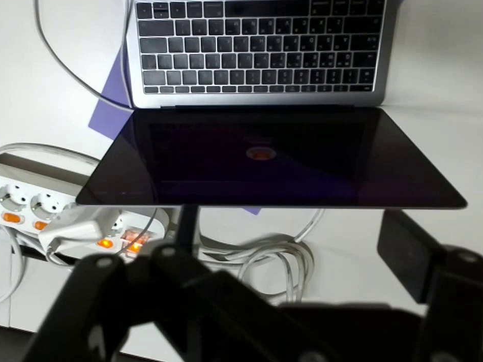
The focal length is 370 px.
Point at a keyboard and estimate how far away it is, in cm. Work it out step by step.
Position in the image: (273, 46)
Edges: (139, 49), (378, 44)
Span in the image = √((378 - 139)² + (49 - 44)²) = 239 px
Physical span ≈ 27.4 cm
Distance = focal length · physical span / span in the image = 370 · 27.4 / 239 = 42.4 cm
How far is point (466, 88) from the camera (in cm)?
44.8
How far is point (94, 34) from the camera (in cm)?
44.2
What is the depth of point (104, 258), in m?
0.110
